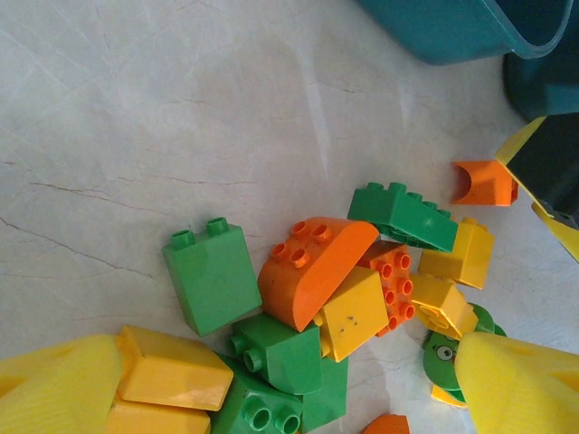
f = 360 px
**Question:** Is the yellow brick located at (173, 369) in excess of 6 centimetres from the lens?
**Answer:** yep

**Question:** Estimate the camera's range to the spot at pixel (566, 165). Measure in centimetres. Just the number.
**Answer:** 18.5

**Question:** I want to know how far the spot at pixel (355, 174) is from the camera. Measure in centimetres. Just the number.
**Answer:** 20.9

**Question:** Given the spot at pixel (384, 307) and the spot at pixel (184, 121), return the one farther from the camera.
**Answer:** spot at pixel (384, 307)

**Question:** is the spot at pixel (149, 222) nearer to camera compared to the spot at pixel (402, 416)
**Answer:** yep

